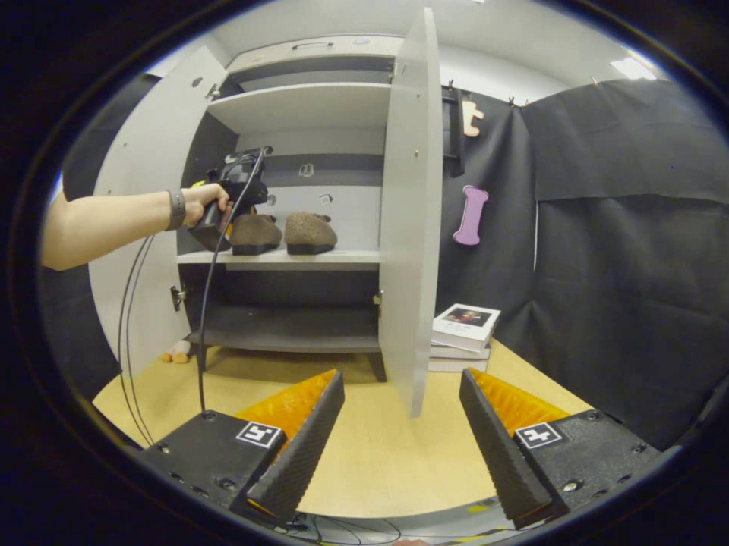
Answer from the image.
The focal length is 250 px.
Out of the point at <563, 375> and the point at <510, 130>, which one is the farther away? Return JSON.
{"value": "point at <510, 130>"}
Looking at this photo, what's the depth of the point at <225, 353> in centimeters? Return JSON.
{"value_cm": 59.3}
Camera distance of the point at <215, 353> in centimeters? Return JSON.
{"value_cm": 58.3}
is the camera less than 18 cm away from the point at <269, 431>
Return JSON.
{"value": true}
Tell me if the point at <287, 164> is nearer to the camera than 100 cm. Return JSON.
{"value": true}
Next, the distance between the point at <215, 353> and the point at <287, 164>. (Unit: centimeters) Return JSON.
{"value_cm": 67.7}
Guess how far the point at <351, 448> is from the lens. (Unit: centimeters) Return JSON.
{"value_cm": 29.9}
